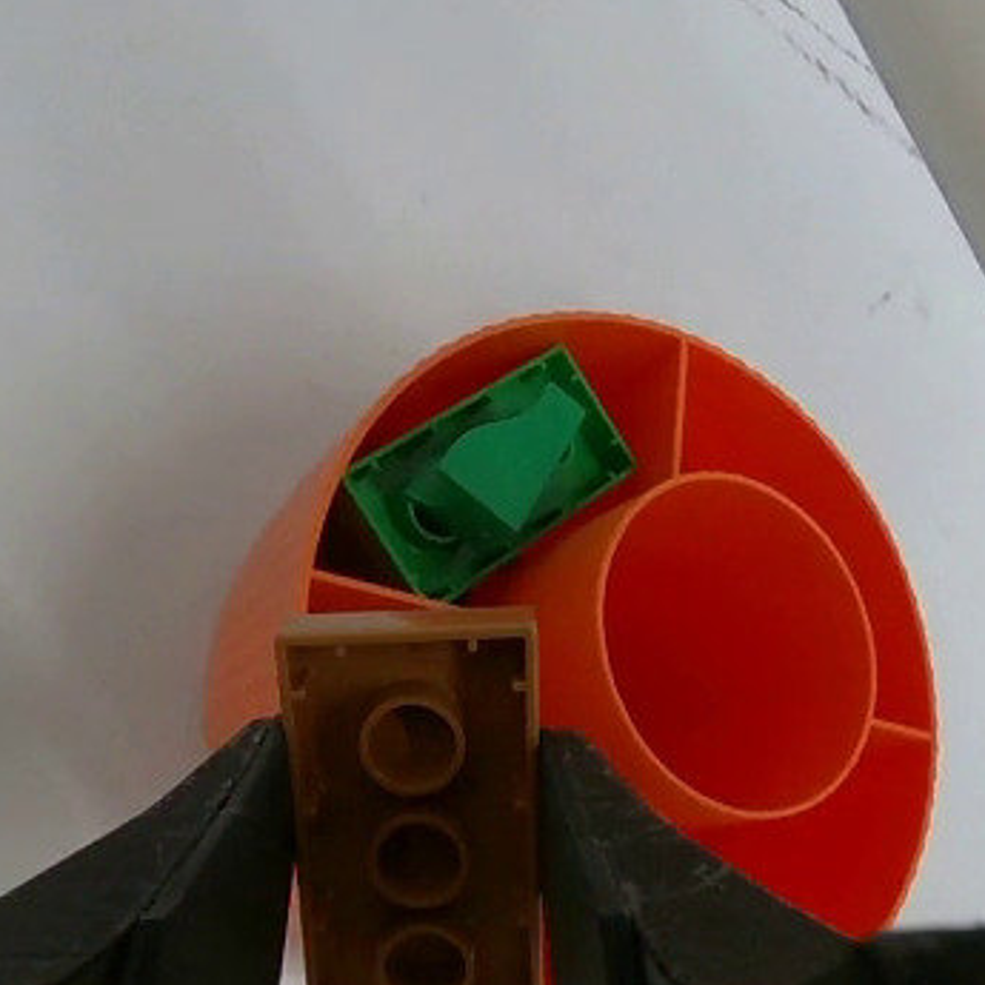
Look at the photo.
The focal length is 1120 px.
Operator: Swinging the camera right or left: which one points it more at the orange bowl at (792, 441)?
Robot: right
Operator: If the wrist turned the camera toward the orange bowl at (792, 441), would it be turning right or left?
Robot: right
